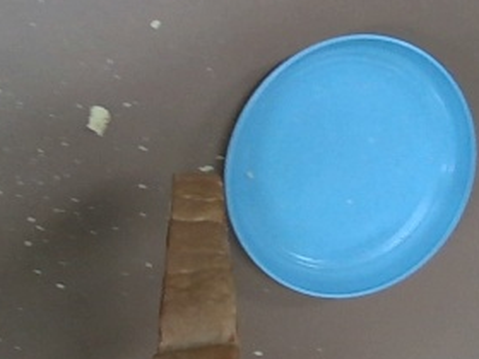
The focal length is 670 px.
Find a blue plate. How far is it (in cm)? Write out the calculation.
Pixel: (351, 149)
Edges: (350, 36), (350, 296)
Size in pixels = 296 - 36 = 260 px
Actual size ≈ 19.7 cm
Depth = focal length · actual size / size in pixels = 670 · 19.7 / 260 = 50.8 cm
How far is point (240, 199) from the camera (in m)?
0.479
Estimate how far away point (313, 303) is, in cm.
53.5
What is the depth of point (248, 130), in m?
0.470
